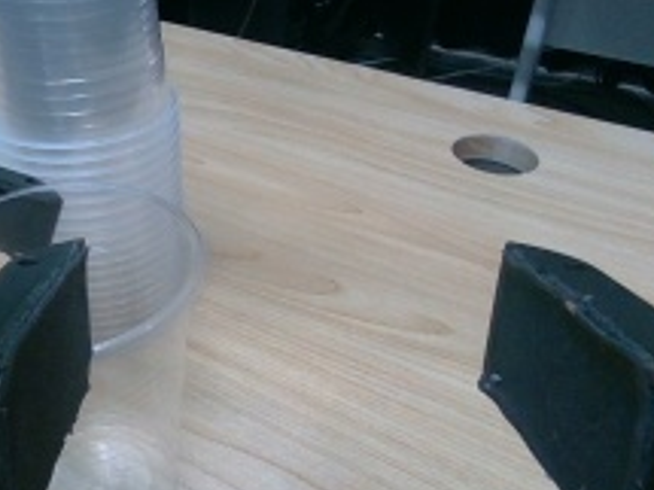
the point at <41, 111> behind the point at <637, 412> (depth):
4.8 inches.
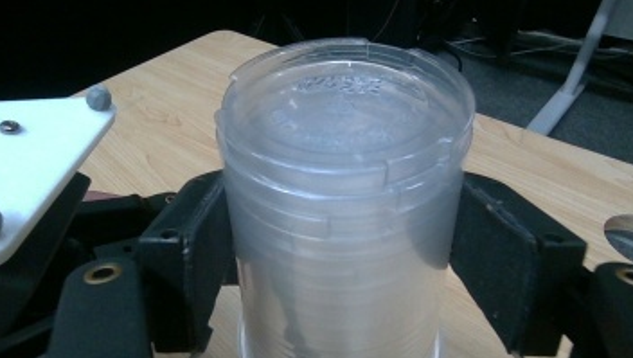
the point at <328, 15> behind the point at <26, 54> (depth):
30.7 inches.
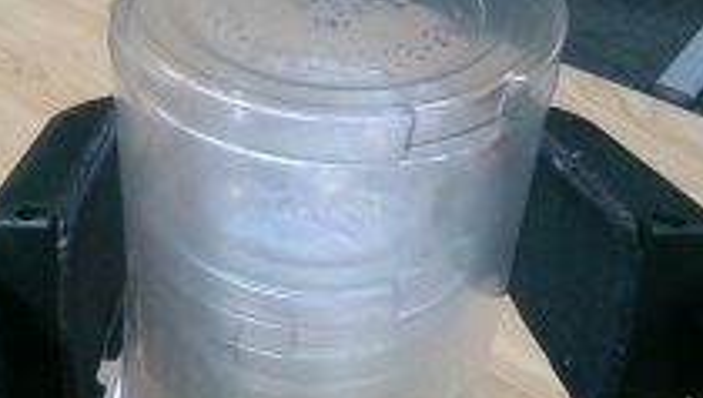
the point at <644, 65> behind the point at <299, 279> (depth):
55.1 inches.
